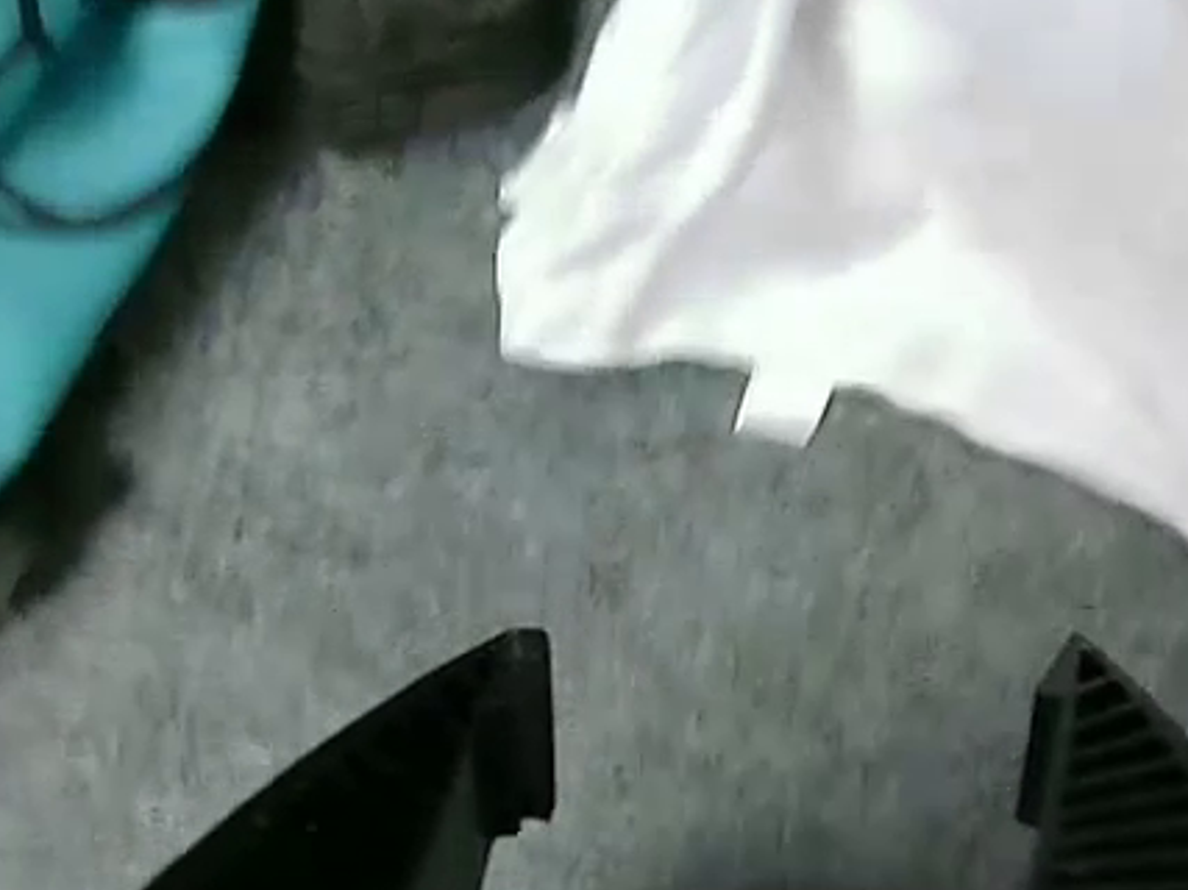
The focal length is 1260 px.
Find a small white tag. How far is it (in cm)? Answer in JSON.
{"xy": [780, 407], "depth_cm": 23.4}
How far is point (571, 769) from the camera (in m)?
0.263
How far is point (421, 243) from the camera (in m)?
0.224
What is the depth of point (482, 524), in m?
0.243
